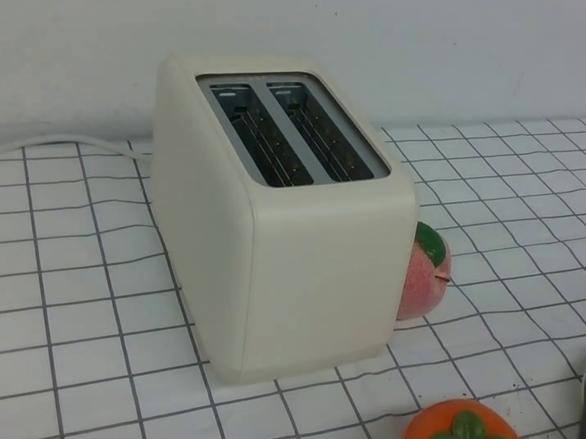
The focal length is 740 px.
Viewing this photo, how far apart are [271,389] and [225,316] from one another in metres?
0.096

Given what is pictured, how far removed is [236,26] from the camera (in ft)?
2.455

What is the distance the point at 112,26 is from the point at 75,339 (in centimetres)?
31.1

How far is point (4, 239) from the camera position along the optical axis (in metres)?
0.627

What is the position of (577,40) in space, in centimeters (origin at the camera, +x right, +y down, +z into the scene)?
(35.2, -22.2, 90.6)

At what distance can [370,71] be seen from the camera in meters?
0.834

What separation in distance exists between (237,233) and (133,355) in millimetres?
165

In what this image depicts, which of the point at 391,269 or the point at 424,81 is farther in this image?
the point at 424,81

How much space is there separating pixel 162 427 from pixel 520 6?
624 mm

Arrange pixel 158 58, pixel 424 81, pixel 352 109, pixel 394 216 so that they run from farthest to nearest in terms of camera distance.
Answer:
pixel 424 81, pixel 158 58, pixel 352 109, pixel 394 216

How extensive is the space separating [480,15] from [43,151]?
0.491 m

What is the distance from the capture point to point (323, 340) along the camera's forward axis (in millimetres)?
507

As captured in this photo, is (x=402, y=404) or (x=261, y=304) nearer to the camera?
(x=261, y=304)

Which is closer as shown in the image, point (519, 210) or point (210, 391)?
point (210, 391)

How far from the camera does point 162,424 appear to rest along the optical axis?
1.634 ft

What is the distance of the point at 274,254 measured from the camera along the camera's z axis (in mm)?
443

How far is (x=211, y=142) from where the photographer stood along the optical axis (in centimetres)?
46.6

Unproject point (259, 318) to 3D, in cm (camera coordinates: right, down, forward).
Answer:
(-2.1, 6.3, 47.0)

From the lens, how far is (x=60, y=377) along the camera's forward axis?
519 mm

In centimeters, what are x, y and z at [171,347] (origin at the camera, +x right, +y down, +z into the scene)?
(-9.0, 9.6, 55.5)

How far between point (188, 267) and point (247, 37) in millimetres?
306

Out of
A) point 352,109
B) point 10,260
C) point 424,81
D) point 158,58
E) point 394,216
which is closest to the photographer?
point 394,216

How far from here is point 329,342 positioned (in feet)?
1.676
